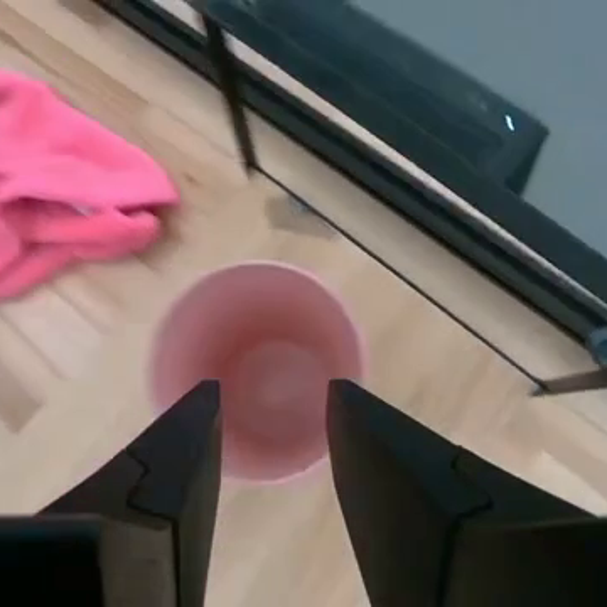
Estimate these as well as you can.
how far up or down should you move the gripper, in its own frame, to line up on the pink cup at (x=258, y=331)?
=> Down by 5.5 centimeters
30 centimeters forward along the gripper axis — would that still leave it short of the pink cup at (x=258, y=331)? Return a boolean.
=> False
